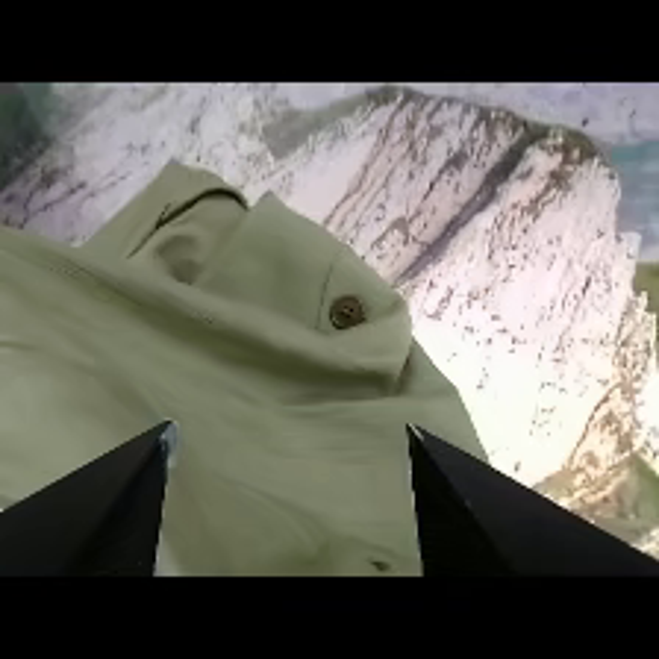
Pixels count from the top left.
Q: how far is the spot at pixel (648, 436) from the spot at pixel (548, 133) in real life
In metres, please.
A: Best guess: 0.230 m.
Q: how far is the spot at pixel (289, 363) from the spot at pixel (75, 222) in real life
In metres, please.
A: Best guess: 0.282 m.
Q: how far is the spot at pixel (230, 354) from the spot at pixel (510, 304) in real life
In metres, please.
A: Best guess: 0.186 m.
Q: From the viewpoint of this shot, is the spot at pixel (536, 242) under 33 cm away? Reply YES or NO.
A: NO
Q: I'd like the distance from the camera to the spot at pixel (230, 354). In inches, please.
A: Close to 18.0 in.
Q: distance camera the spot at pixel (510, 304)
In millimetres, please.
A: Somewhere near 435 mm.
